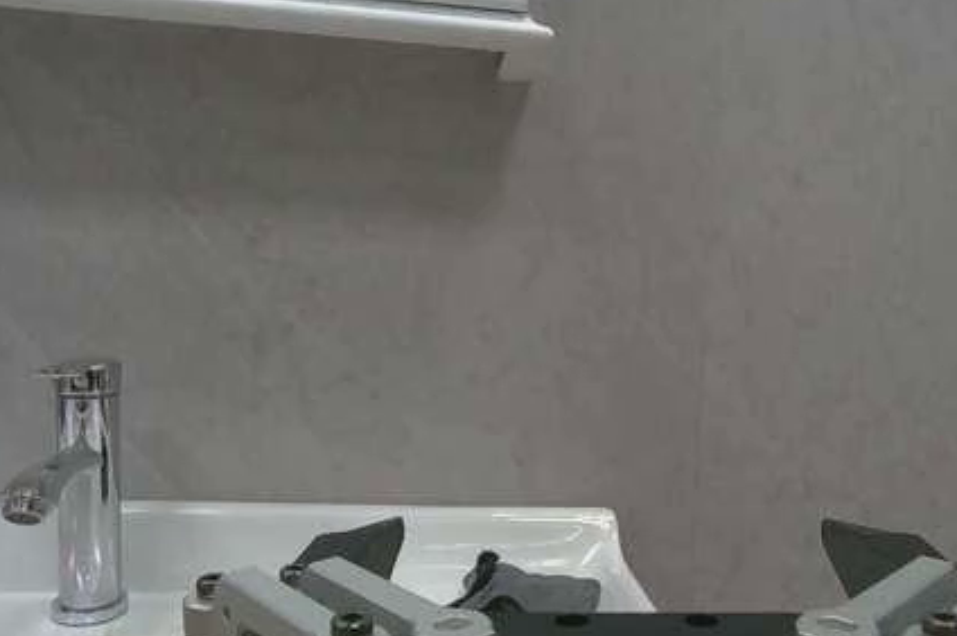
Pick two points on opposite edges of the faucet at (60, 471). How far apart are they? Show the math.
Actual span ≈ 18.9 cm
Opposite edges: (58, 364), (63, 623)
Apparent span = √((63 − 58)² + (623 − 364)²) = 259 px
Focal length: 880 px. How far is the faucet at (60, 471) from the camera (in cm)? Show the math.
Distance = focal length × actual span / apparent span = 880 × 18.9 / 259 = 64.2 cm
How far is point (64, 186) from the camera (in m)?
0.68
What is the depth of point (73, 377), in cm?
59.9
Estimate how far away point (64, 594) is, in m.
0.63
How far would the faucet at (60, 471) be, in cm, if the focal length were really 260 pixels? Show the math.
Distance = focal length × actual span / apparent span = 260 × 18.9 / 259 = 19.0 cm
